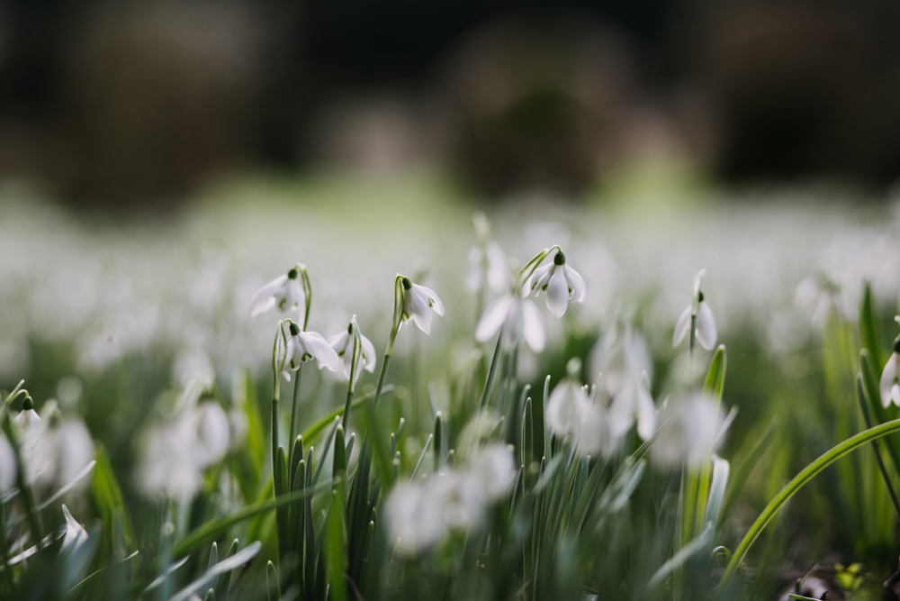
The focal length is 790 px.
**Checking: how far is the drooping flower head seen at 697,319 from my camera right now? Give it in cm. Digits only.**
34.9

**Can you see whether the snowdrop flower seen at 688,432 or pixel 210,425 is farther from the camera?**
pixel 210,425

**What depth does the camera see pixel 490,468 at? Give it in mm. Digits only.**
289

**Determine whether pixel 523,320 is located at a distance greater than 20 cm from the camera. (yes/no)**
yes

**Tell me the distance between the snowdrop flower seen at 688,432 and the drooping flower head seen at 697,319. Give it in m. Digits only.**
0.079

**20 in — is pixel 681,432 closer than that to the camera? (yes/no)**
yes

